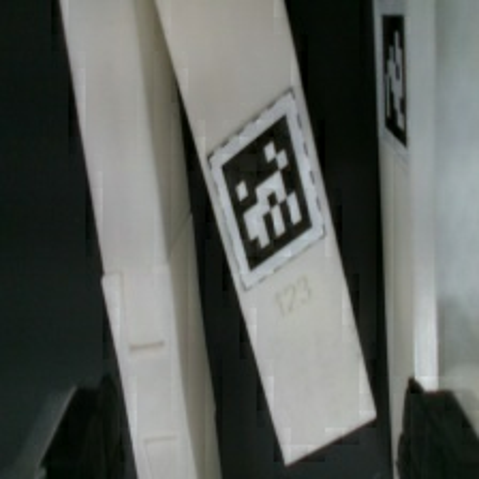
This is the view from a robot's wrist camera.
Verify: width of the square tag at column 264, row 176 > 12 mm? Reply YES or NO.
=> YES
